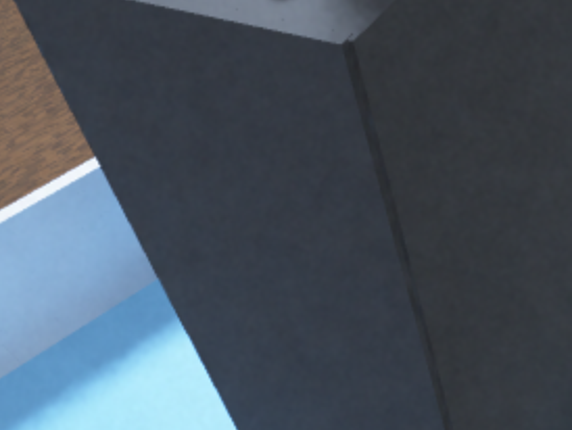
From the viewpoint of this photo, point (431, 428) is 65.9 centimeters away.
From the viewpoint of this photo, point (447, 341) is 60.7 centimeters away.
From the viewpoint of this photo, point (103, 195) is 118.0 centimeters away.
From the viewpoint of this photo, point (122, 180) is 69.1 centimeters away.
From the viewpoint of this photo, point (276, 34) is 46.9 centimeters away.
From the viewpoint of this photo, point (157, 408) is 112.5 centimeters away.
